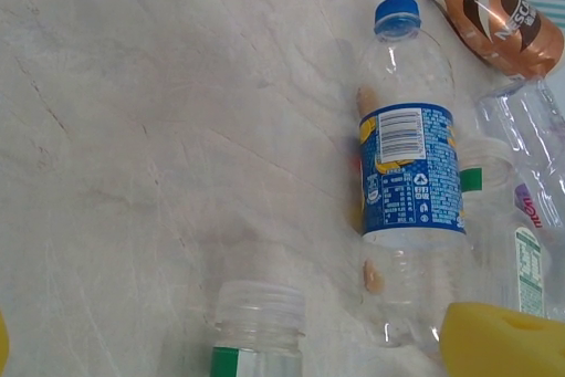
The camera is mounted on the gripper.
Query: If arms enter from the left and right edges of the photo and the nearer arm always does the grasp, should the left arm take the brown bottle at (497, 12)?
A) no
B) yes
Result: A)
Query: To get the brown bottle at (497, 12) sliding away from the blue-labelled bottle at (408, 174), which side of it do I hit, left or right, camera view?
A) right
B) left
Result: B)
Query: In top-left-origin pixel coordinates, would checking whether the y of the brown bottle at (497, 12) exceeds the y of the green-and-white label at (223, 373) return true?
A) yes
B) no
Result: B)
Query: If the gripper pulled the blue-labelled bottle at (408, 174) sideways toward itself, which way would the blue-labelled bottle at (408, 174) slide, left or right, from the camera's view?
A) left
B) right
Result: A)
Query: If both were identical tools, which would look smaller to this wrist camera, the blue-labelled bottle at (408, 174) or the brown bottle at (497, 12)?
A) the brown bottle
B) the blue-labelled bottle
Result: A)
